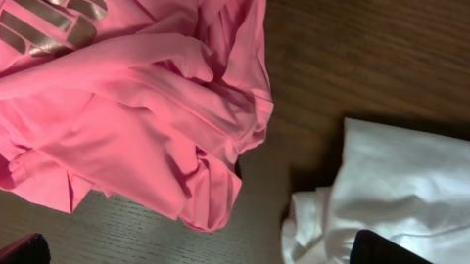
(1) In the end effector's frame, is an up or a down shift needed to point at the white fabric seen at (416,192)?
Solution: Go down.
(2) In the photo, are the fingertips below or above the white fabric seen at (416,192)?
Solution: The fingertips appear below the white fabric seen at (416,192) in the photo.
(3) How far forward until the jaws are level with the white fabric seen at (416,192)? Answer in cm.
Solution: It's 12.6cm.
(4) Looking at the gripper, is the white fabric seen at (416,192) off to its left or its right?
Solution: The answer is right.
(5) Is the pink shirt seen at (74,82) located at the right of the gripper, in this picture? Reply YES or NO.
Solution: NO
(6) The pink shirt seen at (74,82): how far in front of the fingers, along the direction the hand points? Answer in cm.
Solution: Around 13.5cm forward.
